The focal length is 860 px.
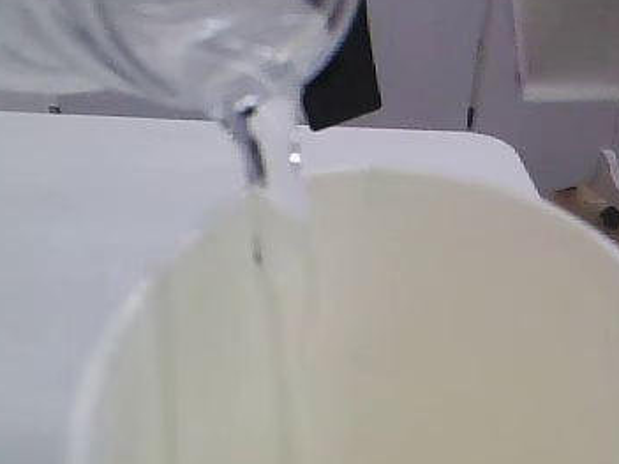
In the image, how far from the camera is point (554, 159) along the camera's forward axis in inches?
64.78

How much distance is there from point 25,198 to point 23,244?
4.2 cm

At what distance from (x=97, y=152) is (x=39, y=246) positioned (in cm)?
9.6

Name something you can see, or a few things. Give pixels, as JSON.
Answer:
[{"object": "stream", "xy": [270, 214]}]

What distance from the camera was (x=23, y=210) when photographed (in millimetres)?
403

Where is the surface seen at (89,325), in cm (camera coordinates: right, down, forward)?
(-8.1, 3.5, 32.8)

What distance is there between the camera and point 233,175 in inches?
17.44

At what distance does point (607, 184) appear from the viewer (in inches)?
64.27

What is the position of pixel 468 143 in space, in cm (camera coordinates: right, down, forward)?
(8.7, -4.8, 47.2)

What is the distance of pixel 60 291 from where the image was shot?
1.138ft

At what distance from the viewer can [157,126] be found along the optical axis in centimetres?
49.3

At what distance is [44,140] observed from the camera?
0.469 metres

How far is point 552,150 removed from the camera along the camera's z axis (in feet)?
5.358
